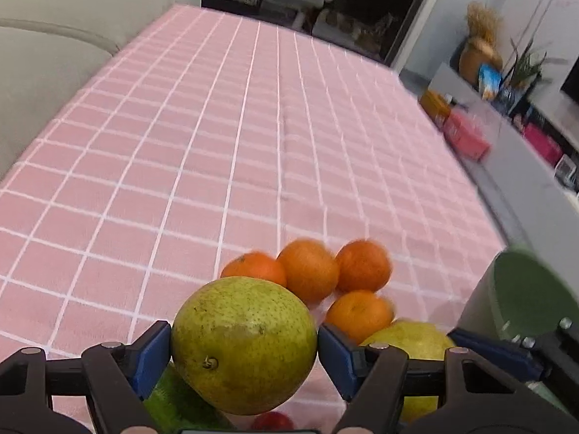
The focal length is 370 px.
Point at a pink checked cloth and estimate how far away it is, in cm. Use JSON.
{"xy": [225, 136], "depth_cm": 40.3}
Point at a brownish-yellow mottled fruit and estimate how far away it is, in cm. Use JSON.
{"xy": [245, 338], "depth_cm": 12.9}
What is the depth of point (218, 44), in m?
0.625
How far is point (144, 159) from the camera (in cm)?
33.6
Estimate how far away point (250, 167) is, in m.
0.374
